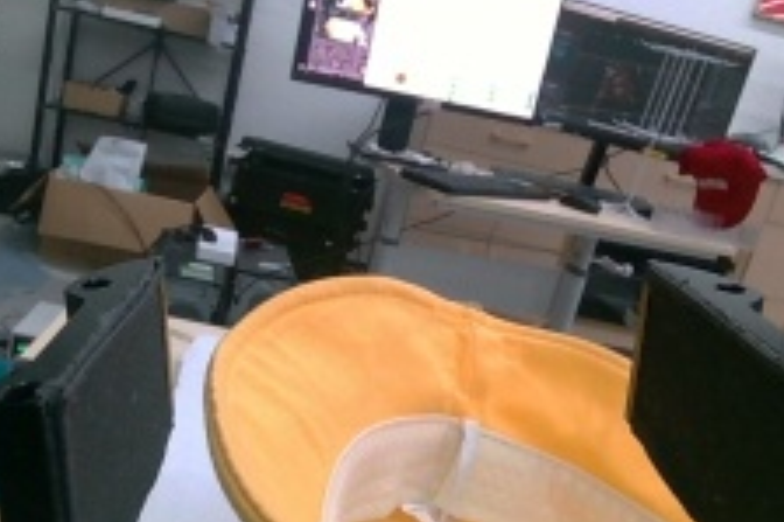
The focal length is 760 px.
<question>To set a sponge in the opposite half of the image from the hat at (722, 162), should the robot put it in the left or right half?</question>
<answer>left</answer>
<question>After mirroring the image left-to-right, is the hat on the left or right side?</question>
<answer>left</answer>
